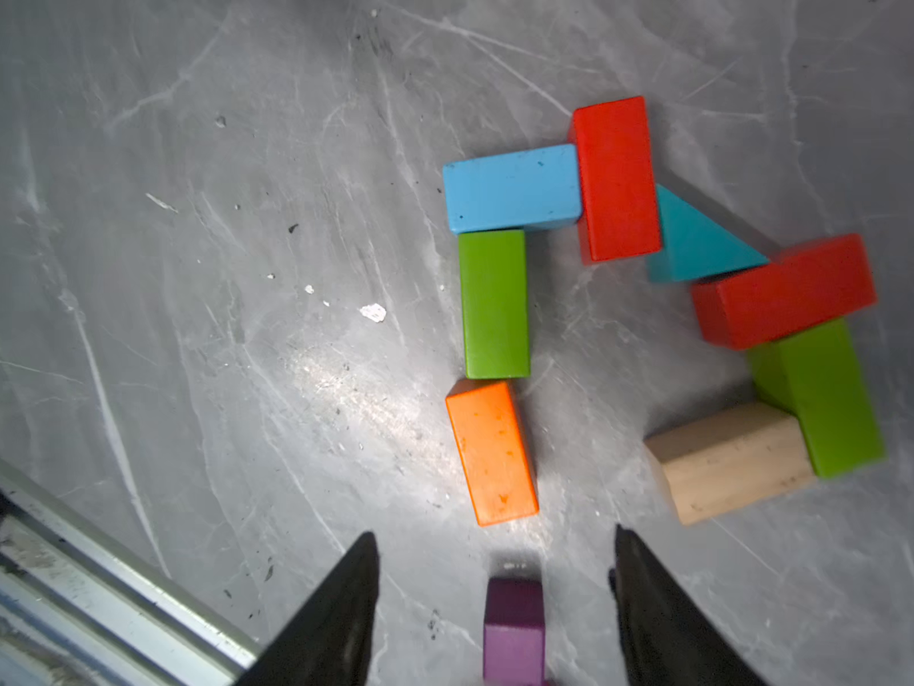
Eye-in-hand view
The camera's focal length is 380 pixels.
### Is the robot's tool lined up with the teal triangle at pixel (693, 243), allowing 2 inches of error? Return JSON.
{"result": false}

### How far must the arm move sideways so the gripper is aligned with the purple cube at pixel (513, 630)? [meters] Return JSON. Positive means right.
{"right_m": 0.016}

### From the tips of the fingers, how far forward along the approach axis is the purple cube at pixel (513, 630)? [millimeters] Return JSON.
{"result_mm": 41}

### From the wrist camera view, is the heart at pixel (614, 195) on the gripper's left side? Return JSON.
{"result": false}

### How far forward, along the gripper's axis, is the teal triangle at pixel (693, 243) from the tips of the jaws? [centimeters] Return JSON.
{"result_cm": 9.6}

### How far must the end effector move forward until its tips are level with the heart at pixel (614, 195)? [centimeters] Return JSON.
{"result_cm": 10.4}

